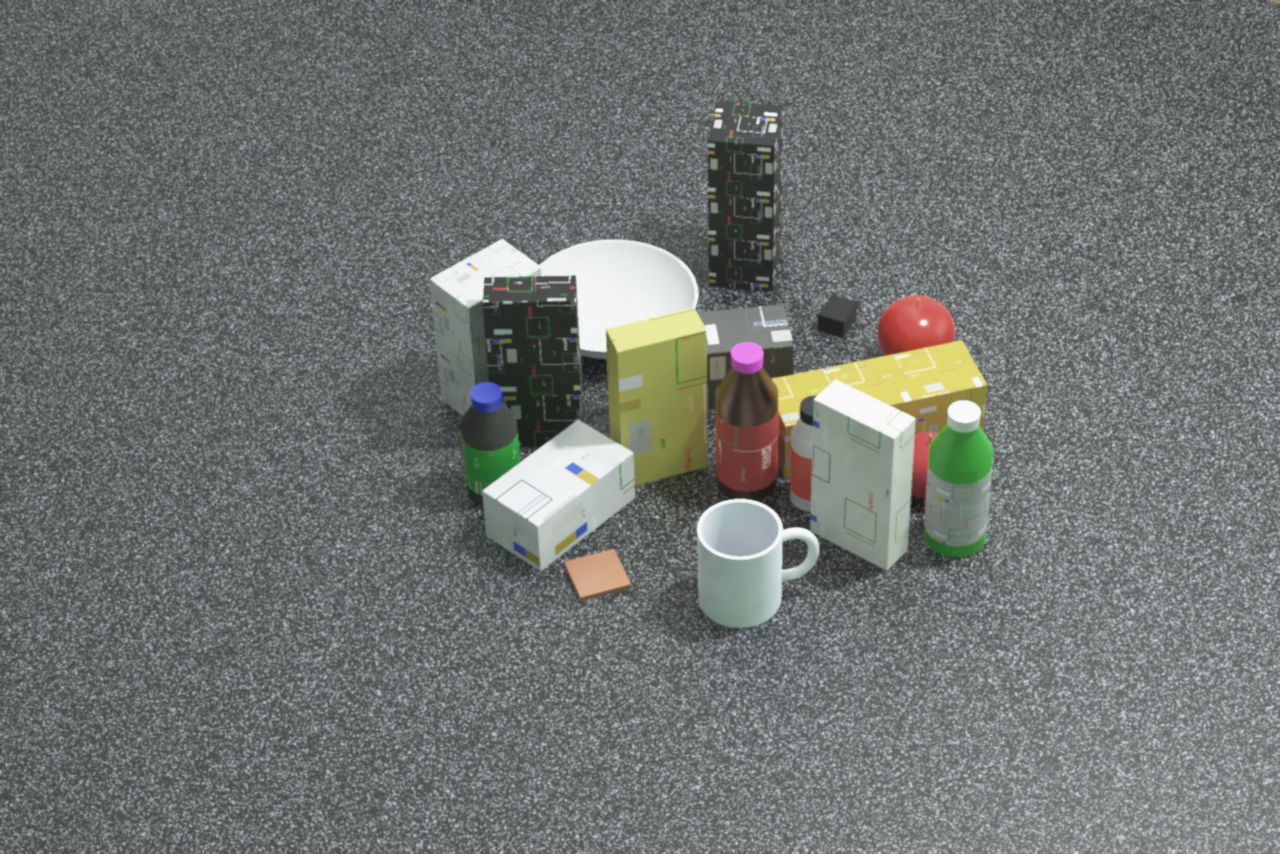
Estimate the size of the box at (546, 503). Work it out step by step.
Actual size ≈ 15.4 cm
Edges: (497, 542), (621, 446)
Apparent size = √((621 - 497)² + (542 - 446)²) = 157 px
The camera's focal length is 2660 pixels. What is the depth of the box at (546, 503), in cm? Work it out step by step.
Distance = focal length × actual size / apparent size = 2660 × 15.4 / 157 = 260.9 cm
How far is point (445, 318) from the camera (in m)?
2.668
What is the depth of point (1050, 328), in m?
2.823
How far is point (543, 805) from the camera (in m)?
2.362
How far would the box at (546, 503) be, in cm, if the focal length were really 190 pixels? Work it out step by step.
Distance = focal length × actual size / apparent size = 190 × 15.4 / 157 = 18.6 cm
